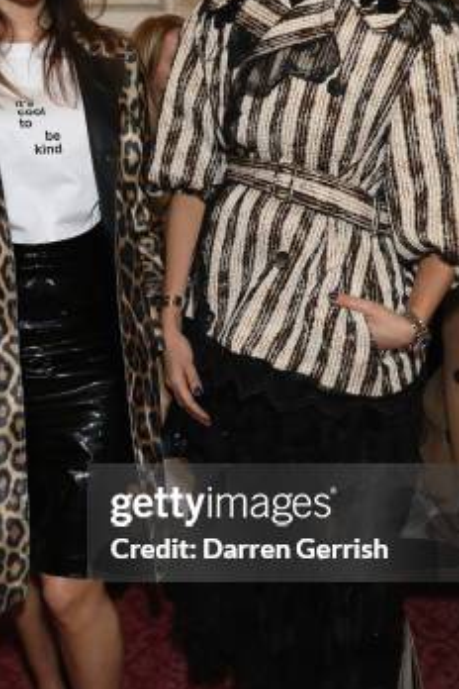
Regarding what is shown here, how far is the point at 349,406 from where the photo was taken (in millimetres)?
1813

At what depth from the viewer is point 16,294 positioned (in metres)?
1.81

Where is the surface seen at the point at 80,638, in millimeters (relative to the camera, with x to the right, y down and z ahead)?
(-272, 535, 1949)

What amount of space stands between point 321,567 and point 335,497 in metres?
0.15

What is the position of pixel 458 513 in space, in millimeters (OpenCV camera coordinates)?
(502, 372, 2390)

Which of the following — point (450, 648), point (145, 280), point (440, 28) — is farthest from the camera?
point (450, 648)

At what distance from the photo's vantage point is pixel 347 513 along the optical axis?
194cm

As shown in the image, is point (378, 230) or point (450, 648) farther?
point (450, 648)

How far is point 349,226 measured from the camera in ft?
5.72

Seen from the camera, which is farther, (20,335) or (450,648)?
(450,648)

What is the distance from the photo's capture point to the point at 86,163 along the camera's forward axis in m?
1.85

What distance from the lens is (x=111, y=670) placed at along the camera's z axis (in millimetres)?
2003

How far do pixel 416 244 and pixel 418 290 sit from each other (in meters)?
0.09

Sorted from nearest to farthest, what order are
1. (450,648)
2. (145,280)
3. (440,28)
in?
(440,28) < (145,280) < (450,648)

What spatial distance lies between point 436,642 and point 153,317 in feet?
4.21

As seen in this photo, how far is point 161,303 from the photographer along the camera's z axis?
6.51ft

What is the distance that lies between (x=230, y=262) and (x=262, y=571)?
621mm

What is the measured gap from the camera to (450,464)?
88.8 inches

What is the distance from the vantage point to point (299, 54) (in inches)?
66.3

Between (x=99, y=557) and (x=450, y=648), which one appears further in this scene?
(x=450, y=648)

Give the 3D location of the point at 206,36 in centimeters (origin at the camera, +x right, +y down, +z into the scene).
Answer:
(-4, -53, 184)

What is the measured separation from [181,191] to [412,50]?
0.51 m

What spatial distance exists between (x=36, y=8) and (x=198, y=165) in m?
0.40
